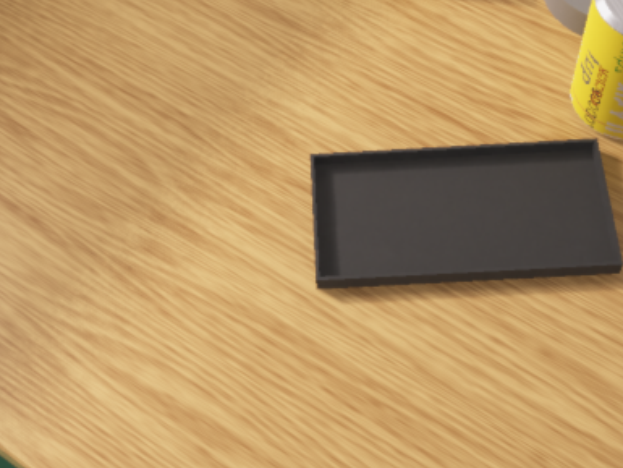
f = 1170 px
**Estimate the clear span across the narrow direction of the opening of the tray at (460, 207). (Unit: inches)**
3.6 in

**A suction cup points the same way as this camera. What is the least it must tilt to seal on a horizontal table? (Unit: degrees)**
31°

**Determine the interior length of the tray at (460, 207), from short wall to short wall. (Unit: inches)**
7.5 in

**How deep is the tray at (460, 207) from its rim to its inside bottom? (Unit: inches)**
0.4 in

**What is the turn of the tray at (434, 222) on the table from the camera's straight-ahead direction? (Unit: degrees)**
88°

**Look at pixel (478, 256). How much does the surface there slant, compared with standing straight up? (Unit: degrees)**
90°

